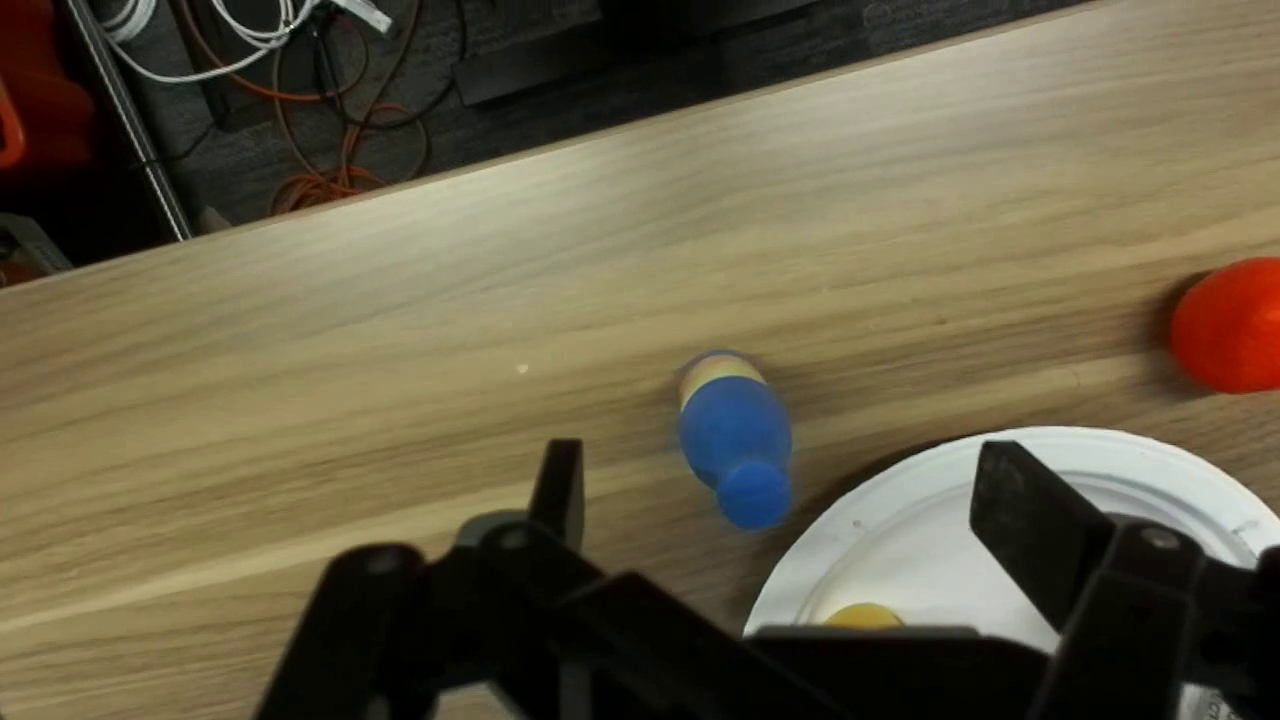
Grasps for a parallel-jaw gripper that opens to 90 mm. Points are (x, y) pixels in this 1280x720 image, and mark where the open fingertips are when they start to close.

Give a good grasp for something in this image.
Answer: [[653, 465], [824, 412]]

